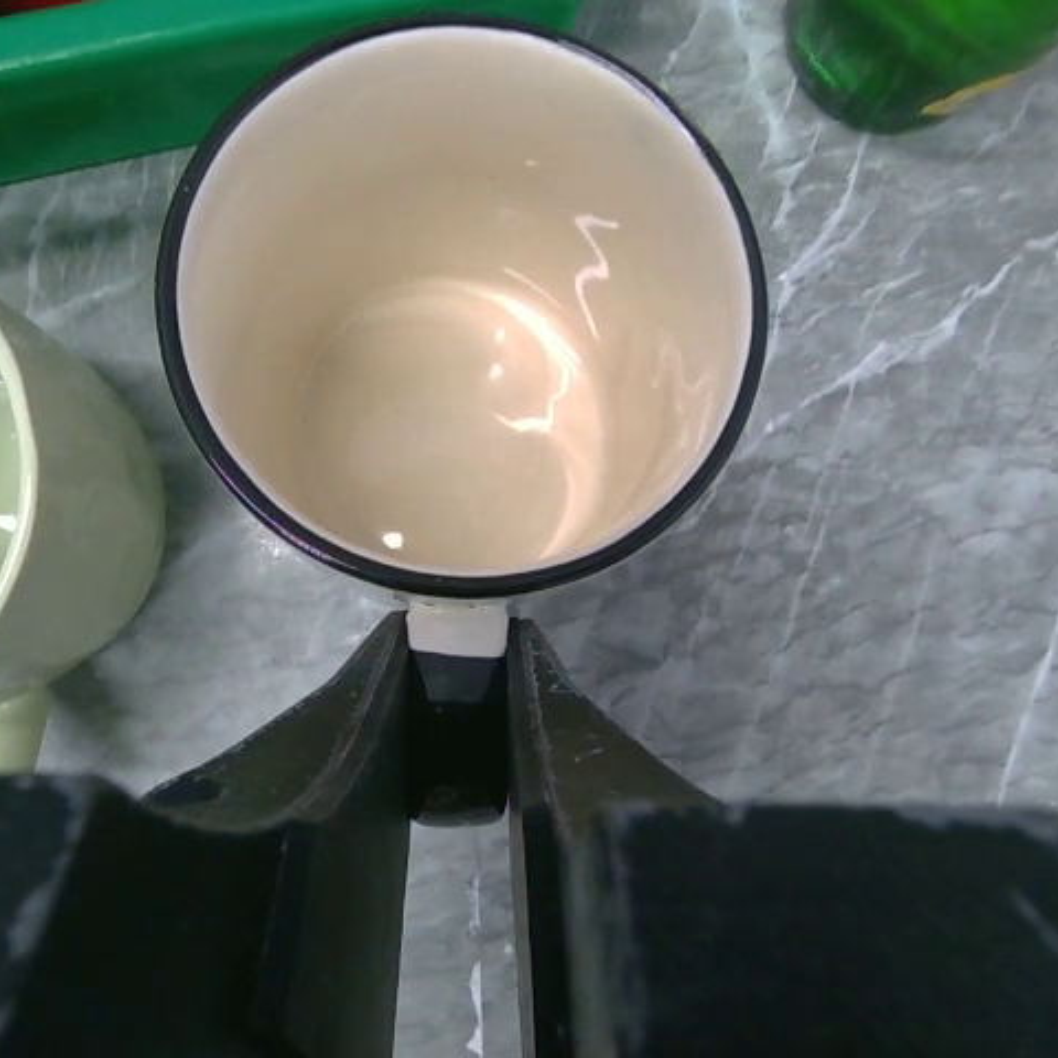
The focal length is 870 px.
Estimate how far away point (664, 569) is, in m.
0.231
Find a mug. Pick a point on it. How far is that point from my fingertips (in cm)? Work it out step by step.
Where the fingertips would meet: at (467, 637), depth ≈ 14.9 cm
Mug: at (463, 276), depth ≈ 18.9 cm
Forward = object depth − fingertip depth = 18.9 − 14.9 = 4.0 cm
Right of the fingertips ≈ -0.2 cm
Down from the fingertips ≈ -7.4 cm
Distance = √(forward² + right² + down²) = √(4.0² + (-0.2)² + (-7.4)²) = 8.4 cm
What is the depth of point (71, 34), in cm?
16.1
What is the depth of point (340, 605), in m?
0.221
